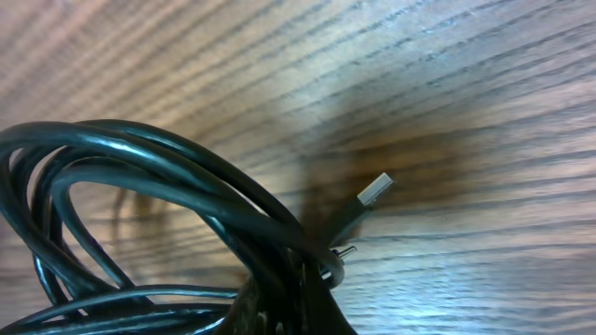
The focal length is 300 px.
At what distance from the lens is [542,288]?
0.338 ft

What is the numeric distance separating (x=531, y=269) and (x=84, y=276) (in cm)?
16.4

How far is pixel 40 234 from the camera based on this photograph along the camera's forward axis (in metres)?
0.11

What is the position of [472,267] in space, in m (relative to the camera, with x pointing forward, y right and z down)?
(0.109, 0.064, 0.037)

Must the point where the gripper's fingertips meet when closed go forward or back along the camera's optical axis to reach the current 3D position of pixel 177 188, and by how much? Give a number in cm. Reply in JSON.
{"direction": "back", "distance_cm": 2.2}

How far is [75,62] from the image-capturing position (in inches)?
5.81

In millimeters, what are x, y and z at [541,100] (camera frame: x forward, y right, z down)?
(94, 77, -21)

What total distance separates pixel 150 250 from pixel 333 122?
0.374 ft

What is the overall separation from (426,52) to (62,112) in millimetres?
174

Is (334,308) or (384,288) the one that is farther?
(384,288)

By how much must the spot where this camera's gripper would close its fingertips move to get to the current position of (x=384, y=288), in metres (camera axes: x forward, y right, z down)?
(0.025, 0.036, 0.014)

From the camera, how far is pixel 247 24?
0.388 ft

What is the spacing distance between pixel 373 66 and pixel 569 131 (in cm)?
6.4

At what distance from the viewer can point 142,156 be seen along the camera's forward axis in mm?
71

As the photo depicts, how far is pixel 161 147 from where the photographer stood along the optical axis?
7.3cm

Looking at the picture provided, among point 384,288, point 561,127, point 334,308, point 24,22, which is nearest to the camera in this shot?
point 334,308

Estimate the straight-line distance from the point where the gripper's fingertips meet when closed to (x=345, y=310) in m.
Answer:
0.05

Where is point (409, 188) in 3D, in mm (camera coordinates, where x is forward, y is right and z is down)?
(111, 42, 8)

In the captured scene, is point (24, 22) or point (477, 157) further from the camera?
point (24, 22)

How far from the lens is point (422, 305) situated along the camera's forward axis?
11.7 cm

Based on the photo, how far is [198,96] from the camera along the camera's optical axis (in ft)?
0.43

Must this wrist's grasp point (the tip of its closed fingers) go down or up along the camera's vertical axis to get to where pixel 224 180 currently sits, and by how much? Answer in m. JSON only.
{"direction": "up", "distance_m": 0.031}

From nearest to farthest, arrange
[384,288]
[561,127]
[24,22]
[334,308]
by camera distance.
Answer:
[334,308] → [561,127] → [384,288] → [24,22]

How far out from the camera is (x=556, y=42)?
90 millimetres

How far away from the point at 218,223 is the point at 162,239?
91 millimetres

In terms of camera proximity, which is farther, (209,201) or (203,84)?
(203,84)

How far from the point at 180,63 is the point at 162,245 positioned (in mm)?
88
